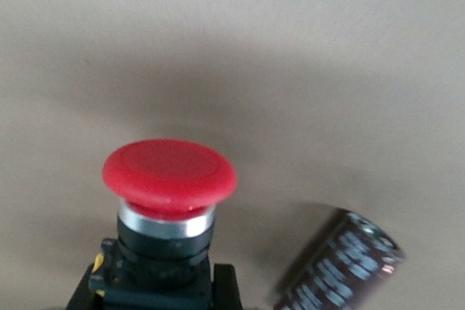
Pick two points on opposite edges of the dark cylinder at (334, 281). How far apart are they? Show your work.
True span ≈ 3.6 cm
Edges: (301, 251), (360, 305)
Span in the image = √((360 - 301)² + (305 - 251)²) = 80 px
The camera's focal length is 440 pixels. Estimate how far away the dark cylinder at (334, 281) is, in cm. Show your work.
Distance = focal length · true span / span in the image = 440 · 3.6 / 80 = 19.8 cm
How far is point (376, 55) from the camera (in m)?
0.188
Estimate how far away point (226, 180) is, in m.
0.130
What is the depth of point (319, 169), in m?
0.204
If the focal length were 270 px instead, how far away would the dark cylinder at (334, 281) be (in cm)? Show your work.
Distance = focal length · true span / span in the image = 270 · 3.6 / 80 = 12.2 cm
